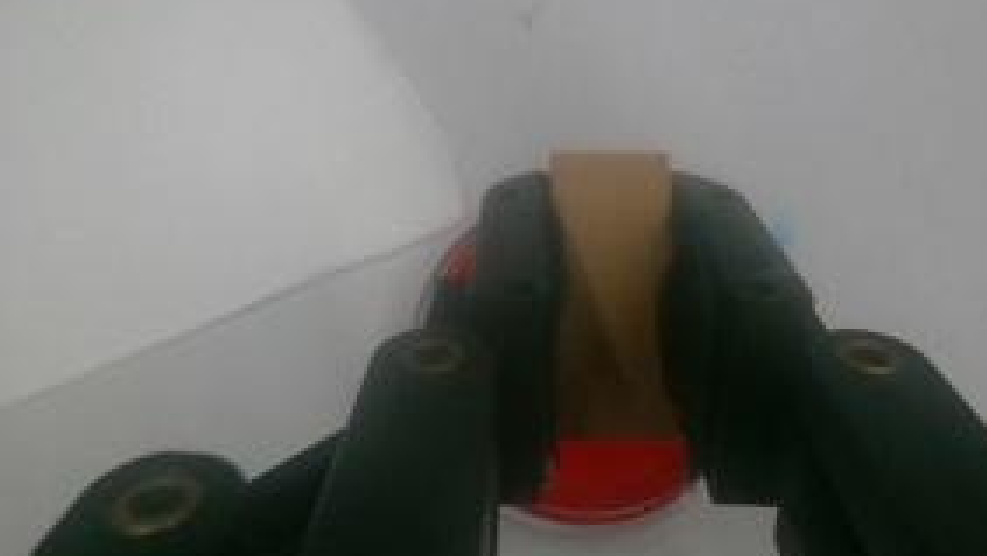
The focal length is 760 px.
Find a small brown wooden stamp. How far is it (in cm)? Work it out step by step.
Position in the image: (610, 271)
Edges: (610, 154), (614, 434)
Size in the image = √((614 − 610)² + (434 − 154)²) = 280 px
True size ≈ 3.6 cm
Distance = focal length × true size ÷ size in the image = 760 × 3.6 ÷ 280 = 9.8 cm
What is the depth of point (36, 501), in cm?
16.1
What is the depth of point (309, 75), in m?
0.208
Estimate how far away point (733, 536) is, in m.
0.182
